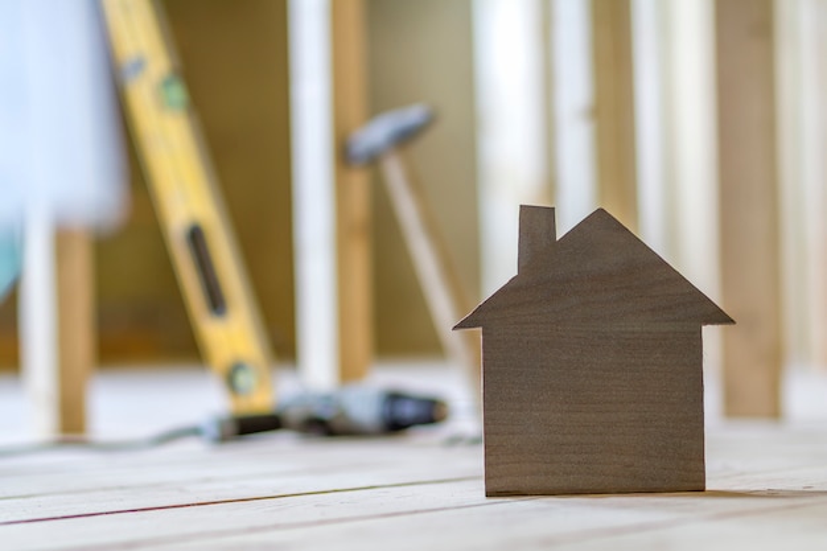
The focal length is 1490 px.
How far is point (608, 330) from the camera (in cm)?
93.0
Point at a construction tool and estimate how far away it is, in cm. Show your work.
Position in the image: (419, 226)
Opposite edges: (379, 115), (474, 395)
Size in the image = sqrt((474 - 379)^2 + (395 - 115)^2) = 296 px
Real size ≈ 29.0 cm
Distance = focal length * real size / size in the image = 1490 * 29.0 / 296 = 146.0 cm
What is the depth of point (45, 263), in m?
1.39
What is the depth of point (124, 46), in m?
1.47
